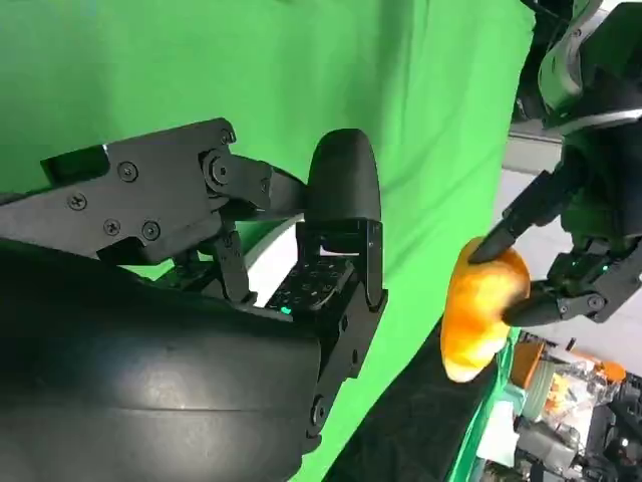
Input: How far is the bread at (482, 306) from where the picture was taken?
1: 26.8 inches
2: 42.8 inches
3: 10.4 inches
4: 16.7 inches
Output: 3
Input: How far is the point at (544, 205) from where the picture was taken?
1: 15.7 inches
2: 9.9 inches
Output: 2
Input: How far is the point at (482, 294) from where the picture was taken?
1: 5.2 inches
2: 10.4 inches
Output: 2
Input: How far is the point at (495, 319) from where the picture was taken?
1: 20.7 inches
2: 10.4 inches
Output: 2
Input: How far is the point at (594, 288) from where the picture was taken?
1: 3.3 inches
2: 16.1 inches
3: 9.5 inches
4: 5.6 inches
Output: 3
